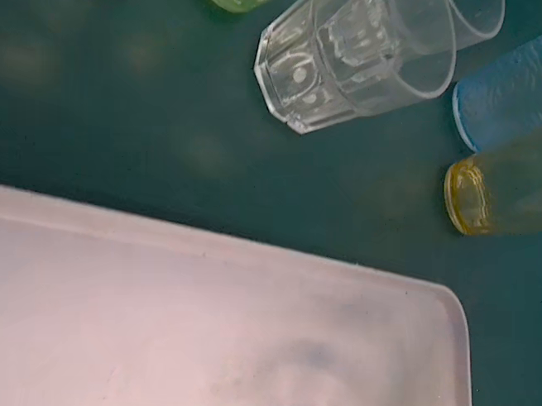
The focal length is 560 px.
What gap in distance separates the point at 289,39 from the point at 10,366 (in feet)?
0.671

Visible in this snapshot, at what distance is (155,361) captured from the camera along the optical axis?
0.850 feet

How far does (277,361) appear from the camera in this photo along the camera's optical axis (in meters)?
0.307

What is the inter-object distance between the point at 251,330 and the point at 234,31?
0.161 m

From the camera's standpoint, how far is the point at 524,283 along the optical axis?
0.522 meters

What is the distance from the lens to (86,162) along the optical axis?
0.255m

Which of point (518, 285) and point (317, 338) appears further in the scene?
point (518, 285)

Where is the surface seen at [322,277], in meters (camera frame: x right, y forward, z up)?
(0.031, 0.340, -0.044)

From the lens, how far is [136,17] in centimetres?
28.6

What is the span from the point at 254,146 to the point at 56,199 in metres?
0.125

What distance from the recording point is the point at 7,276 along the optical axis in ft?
0.727

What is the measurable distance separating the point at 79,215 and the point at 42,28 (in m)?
0.081

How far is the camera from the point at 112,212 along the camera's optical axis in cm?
24.7

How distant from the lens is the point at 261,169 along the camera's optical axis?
325 millimetres

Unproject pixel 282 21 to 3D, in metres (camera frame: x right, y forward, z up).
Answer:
(0.006, 0.319, 0.095)

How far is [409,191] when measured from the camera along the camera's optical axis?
419mm

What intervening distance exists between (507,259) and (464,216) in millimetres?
92

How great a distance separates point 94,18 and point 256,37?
0.104m

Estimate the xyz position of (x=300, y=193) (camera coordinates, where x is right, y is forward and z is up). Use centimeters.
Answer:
(1.8, 34.3, 0.4)
